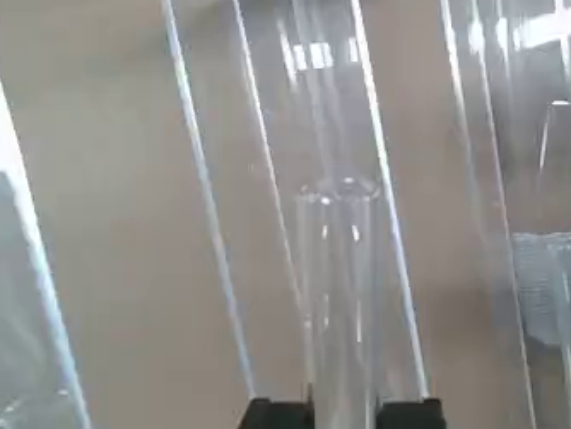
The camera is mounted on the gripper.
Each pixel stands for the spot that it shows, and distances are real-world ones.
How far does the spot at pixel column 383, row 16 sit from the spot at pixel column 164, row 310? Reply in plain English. The real-world distance between the spot at pixel column 164, row 310 and the spot at pixel column 383, row 16 is approximately 20 cm.
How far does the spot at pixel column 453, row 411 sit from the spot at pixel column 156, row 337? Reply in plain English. The real-world distance between the spot at pixel column 156, row 337 and the spot at pixel column 453, row 411 is approximately 18 cm.
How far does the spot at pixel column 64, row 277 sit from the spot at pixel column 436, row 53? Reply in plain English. The real-world distance between the spot at pixel column 436, row 53 and the spot at pixel column 64, row 277 is approximately 27 cm.
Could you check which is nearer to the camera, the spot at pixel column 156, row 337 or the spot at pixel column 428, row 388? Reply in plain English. Looking at the spot at pixel column 156, row 337 and the spot at pixel column 428, row 388, what sits nearer the lens is the spot at pixel column 428, row 388.
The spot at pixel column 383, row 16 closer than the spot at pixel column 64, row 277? yes
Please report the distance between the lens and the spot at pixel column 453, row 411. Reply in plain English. Judging by eye, the spot at pixel column 453, row 411 is 29 cm from the camera.
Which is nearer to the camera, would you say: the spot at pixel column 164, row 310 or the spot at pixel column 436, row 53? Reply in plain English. Between the spot at pixel column 436, row 53 and the spot at pixel column 164, row 310, the nearer to the camera turns out to be the spot at pixel column 436, row 53.
